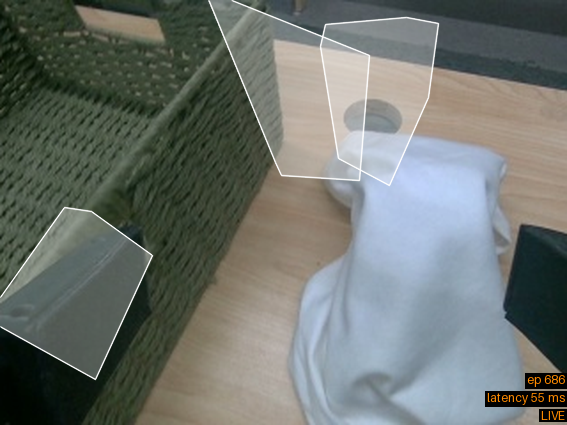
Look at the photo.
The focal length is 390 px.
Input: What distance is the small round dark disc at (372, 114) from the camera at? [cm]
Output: 33.6
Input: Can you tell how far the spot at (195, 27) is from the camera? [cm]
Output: 26.1
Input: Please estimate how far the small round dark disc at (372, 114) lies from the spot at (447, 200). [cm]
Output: 17.0
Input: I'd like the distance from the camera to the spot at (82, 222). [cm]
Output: 14.6
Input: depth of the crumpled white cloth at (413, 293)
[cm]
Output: 17.6
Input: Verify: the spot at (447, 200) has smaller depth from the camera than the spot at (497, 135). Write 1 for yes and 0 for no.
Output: 1
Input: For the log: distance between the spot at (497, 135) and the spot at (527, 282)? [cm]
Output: 27.1
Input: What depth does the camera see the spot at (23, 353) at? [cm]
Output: 5.6
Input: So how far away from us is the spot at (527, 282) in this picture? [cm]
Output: 8.3
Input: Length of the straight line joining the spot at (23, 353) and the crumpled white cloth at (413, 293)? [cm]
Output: 15.6
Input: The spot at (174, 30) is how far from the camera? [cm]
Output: 27.1
